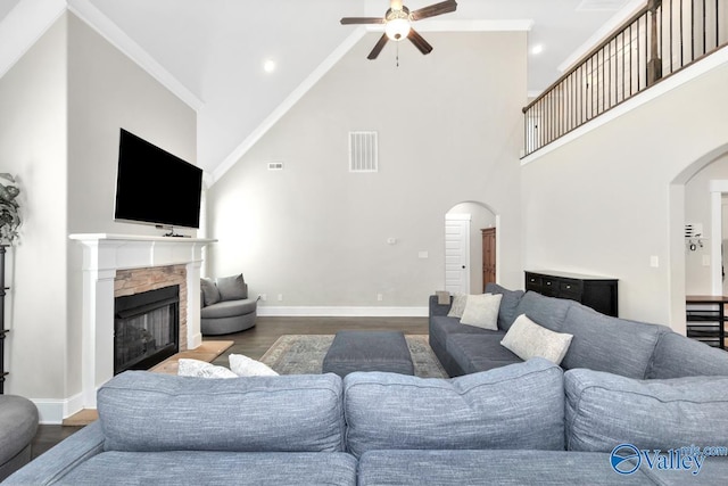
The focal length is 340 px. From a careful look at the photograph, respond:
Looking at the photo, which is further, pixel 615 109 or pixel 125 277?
pixel 615 109

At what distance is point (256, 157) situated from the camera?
6.21m

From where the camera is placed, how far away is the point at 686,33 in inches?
168

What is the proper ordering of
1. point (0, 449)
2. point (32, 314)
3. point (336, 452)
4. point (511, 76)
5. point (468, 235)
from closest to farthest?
point (336, 452) < point (0, 449) < point (32, 314) < point (511, 76) < point (468, 235)

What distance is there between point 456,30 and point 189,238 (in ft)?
18.6

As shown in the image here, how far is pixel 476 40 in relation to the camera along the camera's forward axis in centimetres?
617

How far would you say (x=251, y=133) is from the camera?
6.10m

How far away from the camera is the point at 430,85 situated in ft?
20.4

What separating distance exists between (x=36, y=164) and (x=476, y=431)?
11.3 ft

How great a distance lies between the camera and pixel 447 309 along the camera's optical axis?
408 cm

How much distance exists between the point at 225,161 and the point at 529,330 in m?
5.59

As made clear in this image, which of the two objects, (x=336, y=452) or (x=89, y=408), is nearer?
(x=336, y=452)

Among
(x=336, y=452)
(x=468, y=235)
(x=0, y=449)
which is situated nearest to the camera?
(x=336, y=452)

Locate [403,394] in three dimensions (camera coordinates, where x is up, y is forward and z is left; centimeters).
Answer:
(-48, 108, -12)

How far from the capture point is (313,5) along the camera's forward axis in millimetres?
4488

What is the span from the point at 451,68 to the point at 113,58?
5152 mm

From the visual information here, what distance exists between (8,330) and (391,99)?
228 inches

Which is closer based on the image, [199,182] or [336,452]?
[336,452]

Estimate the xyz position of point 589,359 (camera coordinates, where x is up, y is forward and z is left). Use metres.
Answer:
(-0.72, 2.13, -1.40)

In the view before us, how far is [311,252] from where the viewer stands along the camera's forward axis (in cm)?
625

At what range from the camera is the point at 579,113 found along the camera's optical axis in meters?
5.12

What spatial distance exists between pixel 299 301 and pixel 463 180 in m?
3.69

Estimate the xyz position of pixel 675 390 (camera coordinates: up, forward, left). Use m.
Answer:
(-0.46, 1.07, -0.97)
